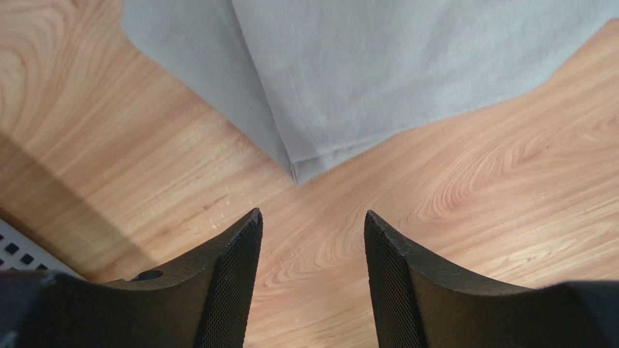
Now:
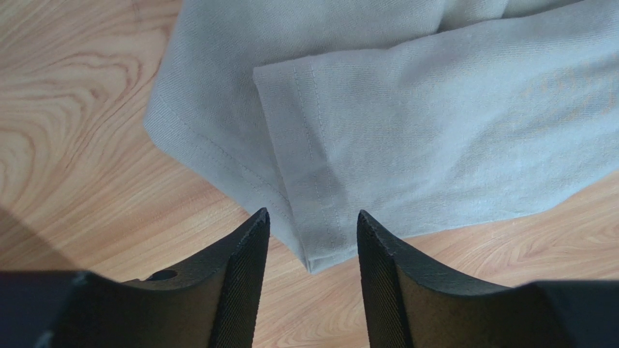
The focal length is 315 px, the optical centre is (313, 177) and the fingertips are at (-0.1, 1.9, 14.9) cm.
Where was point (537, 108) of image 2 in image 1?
out of view
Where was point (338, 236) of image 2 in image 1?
[320, 139]
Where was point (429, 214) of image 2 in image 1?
[408, 106]
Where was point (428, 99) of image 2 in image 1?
out of view
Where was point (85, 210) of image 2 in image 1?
[79, 133]
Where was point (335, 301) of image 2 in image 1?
[330, 224]
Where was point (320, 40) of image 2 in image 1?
out of view
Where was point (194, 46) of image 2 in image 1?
out of view
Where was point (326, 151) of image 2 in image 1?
[296, 36]
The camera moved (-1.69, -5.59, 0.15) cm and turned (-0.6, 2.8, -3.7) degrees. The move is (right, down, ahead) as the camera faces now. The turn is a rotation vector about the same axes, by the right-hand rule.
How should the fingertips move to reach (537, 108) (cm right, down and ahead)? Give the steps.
In image 1: out of view, so can't triangulate
Depth by eye ≈ 14.8 cm
Right of the camera = (x - centre x) * depth / focal length = (537 - 313) * 14.8 / 315 = 10.5 cm
Down from the camera = (y - centre y) * depth / focal length = (108 - 177) * 14.8 / 315 = -3.2 cm
Offset = (right, down, depth) - fingertips = (10.5, -3.2, 14.8) - (-0.1, 1.9, 14.9) = (10.6, -5.1, -0.1) cm
Would the fingertips close on that exact spot? no
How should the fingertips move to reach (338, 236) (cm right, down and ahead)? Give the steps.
In image 1: (320, 139)
Lens distortion: small
Without the rotation = (320, 139) rotated by (0.6, -2.8, 3.7) degrees = (307, 136)
Parallax in y = 136 - 236 = -100 px
Pixels from centre = 136 - 177 = -41 px
Depth = (focal length * move down - pixels from centre * move ahead) / parallax = (315 * (-5.59) - (-41) * 0.15) / (-100) = (-1760.85 - (-6.15)) / (-100) = -1754.7 / (-100) = 17.5 cm
Right of the camera = (x - centre x) * depth / focal length = (338 - 313) * 17.5 / 315 = 1.4 cm
Down from the camera = (y - centre y) * depth / focal length = (236 - 177) * 17.5 / 315 = 3.3 cm
Offset = (right, down, depth) - fingertips = (1.4, 3.3, 17.5) - (-0.1, 1.9, 14.9) = (1.5, 1.4, 2.6) cm
Would the fingertips close on that exact spot? no
